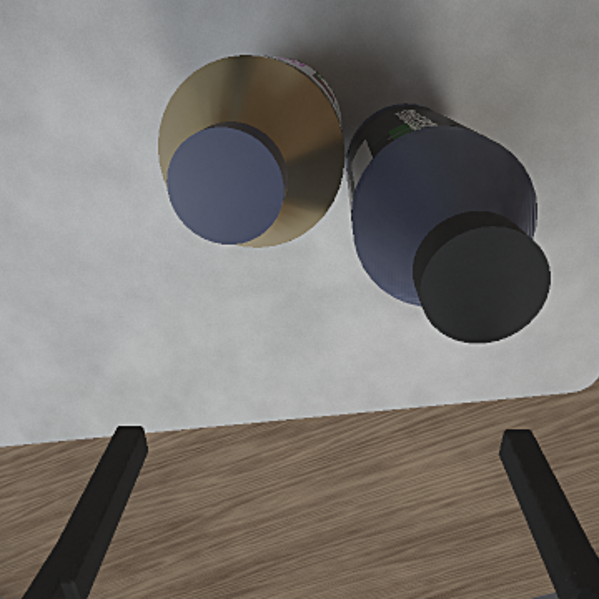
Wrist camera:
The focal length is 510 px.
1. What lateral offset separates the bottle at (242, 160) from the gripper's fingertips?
left by 2.1 centimetres
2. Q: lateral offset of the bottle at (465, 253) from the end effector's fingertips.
right by 3.2 centimetres
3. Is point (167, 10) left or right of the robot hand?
left
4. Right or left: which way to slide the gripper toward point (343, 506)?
right
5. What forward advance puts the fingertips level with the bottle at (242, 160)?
2.7 centimetres
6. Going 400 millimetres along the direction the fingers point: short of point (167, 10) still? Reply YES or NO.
NO
